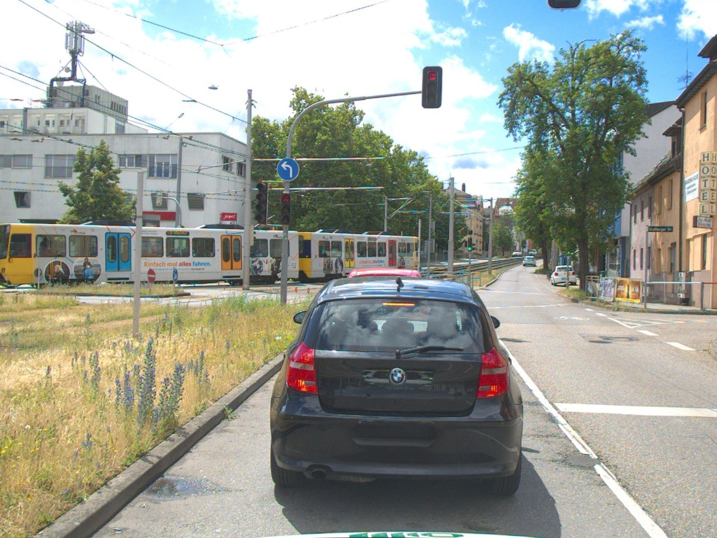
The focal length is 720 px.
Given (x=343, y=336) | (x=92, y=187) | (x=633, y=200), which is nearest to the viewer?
(x=343, y=336)

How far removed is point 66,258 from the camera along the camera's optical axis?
1536 inches

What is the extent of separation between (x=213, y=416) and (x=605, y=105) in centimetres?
3245

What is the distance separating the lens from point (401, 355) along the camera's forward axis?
447 cm

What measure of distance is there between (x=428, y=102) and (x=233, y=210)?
181 feet

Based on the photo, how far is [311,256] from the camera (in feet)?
165

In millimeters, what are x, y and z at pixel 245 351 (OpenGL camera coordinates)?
(-1727, -1194, -11070)

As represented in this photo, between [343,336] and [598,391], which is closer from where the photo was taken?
[343,336]

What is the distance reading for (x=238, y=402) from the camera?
25.1 feet

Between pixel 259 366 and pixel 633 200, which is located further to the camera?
pixel 633 200

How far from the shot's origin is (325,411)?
4.45 metres

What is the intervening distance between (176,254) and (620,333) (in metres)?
33.6

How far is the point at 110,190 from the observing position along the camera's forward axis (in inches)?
2439

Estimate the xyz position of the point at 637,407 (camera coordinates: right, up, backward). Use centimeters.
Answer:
(315, -149, -813)

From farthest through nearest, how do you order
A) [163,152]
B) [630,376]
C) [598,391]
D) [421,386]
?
[163,152], [630,376], [598,391], [421,386]

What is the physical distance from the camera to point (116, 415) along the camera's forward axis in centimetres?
618

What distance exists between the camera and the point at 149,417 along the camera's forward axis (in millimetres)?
6073

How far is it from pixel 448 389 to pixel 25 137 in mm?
78125

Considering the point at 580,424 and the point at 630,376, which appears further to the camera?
the point at 630,376

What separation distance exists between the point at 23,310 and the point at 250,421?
55.0 feet

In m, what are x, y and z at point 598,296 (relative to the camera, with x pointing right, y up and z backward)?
(10.37, -1.13, -31.22)

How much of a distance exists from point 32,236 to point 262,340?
30.4m

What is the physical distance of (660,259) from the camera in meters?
36.7
